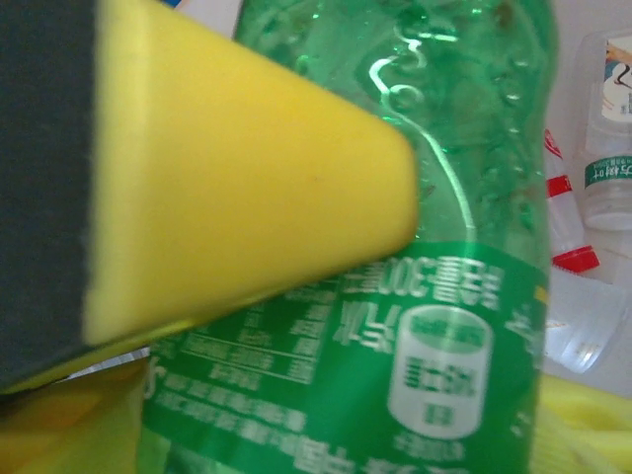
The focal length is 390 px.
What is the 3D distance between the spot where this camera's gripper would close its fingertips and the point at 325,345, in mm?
39

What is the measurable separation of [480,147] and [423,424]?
1.68 inches

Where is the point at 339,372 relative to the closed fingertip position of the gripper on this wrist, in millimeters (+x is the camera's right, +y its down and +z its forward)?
(2, -14, -37)

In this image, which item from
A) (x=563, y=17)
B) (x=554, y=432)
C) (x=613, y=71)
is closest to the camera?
(x=554, y=432)

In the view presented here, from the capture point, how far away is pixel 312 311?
6.1cm

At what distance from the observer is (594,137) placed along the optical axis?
1.011 ft

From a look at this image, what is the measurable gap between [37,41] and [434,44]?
0.188 feet

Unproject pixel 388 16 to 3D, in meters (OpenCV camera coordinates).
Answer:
(0.013, -0.040, 0.069)

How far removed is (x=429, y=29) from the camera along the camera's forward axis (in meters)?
0.07

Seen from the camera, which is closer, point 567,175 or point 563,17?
point 567,175

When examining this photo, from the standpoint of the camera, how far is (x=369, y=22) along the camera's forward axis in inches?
2.77

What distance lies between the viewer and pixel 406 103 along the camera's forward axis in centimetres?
6.5

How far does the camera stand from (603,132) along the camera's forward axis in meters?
0.30

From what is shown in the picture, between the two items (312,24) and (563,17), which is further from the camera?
(563,17)

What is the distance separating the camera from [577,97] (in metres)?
0.37

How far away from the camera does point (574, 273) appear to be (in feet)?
0.99

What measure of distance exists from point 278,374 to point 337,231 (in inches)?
1.06

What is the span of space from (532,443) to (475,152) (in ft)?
0.15

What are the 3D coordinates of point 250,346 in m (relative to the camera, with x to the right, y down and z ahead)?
(-0.010, 0.018, 0.064)

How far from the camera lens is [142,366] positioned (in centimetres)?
8.2

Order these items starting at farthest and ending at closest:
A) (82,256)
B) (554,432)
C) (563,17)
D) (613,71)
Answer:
(563,17) → (613,71) → (554,432) → (82,256)

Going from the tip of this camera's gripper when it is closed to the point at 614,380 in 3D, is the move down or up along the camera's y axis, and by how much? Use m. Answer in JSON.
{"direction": "down", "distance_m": 0.075}

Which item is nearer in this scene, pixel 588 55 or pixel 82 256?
pixel 82 256

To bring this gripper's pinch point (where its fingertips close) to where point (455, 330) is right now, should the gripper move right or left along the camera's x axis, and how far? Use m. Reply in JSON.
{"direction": "right", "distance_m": 0.018}

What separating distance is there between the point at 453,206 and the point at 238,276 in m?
0.04

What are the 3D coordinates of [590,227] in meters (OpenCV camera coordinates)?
(0.227, -0.008, 0.317)

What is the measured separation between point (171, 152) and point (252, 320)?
0.116ft
